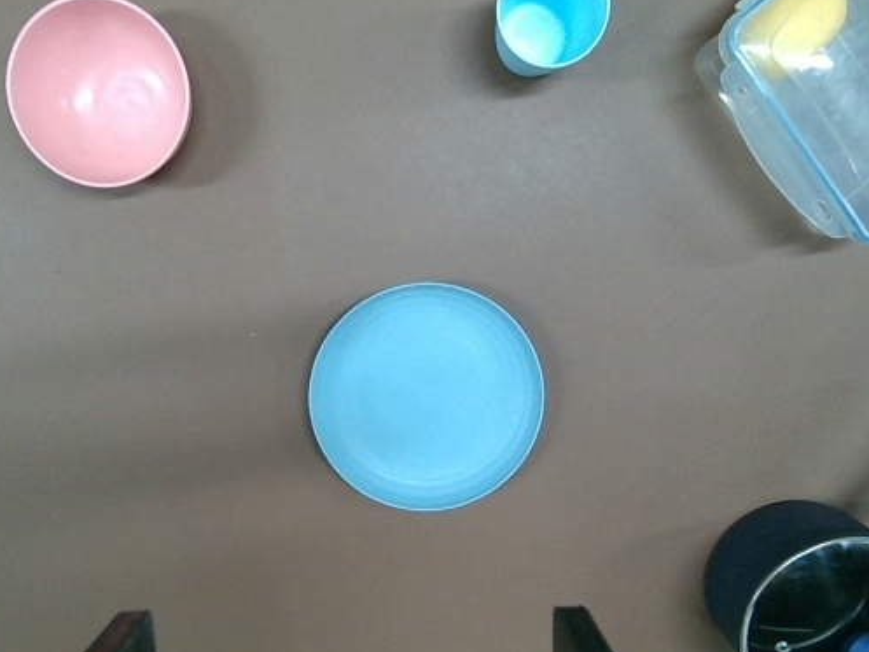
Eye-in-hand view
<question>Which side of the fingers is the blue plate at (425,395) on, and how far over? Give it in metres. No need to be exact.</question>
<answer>0.04 m right</answer>
